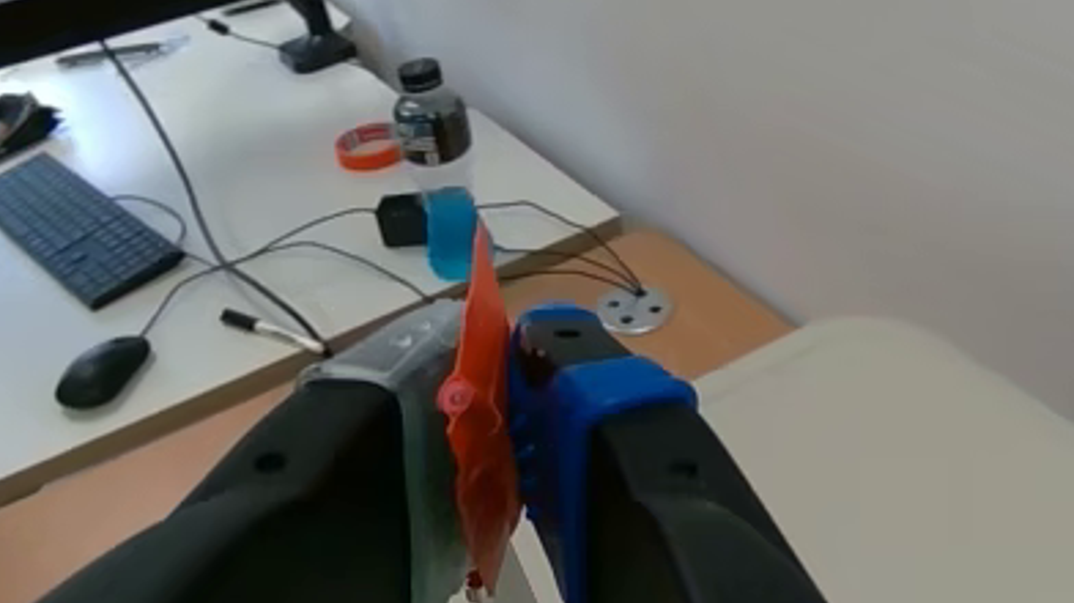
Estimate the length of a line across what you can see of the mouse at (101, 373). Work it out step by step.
Physical size ≈ 9.2 cm
Edges: (68, 407), (138, 337)
Size in pixels = √((138 − 68)² + (407 − 337)²) = 99 px
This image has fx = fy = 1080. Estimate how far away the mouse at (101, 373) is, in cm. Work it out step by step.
Distance from the camera = focal length × physical size ÷ size in pixels = 1080 × 9.2 ÷ 99 = 100.4 cm
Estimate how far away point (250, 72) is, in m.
1.588
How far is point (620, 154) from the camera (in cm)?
116.6
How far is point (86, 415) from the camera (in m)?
0.986
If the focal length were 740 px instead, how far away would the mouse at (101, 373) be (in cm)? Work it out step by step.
Distance from the camera = focal length × physical size ÷ size in pixels = 740 × 9.2 ÷ 99 = 68.8 cm
